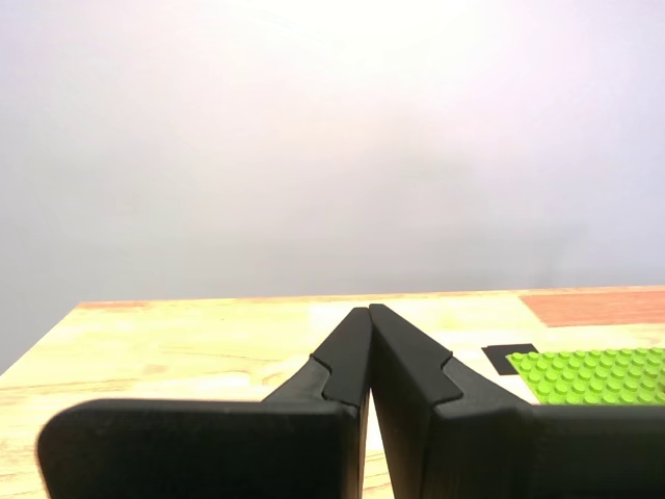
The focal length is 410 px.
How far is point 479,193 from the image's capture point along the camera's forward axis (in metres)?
1.034

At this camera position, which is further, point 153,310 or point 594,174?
point 594,174

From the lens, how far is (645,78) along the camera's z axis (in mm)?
953

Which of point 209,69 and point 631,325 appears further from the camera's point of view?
point 209,69

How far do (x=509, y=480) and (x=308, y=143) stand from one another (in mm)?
967

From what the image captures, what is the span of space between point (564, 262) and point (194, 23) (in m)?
1.095

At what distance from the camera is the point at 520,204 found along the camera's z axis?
41.34 inches

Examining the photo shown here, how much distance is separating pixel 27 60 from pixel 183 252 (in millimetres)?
517

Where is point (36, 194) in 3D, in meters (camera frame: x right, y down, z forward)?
(-0.690, -0.126, 0.953)

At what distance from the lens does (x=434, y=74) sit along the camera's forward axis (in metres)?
0.929

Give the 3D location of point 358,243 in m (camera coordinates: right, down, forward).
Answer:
(0.076, -0.012, 1.064)

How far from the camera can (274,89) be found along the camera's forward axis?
0.918m

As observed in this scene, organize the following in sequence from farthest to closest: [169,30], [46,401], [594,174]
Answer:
1. [594,174]
2. [169,30]
3. [46,401]

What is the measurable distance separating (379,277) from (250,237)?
0.355 m

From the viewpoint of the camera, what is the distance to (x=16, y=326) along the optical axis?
107.1 centimetres

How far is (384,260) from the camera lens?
108.4cm

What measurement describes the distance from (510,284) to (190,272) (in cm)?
86.6

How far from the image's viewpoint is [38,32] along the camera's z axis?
0.839 m

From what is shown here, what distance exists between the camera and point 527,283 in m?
1.132

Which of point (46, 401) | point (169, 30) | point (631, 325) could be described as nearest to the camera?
point (46, 401)

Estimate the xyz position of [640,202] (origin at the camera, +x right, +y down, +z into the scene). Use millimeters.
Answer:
(816, -122, 1061)

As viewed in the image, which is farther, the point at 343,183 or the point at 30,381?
the point at 343,183

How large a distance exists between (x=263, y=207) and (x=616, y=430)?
3.283ft
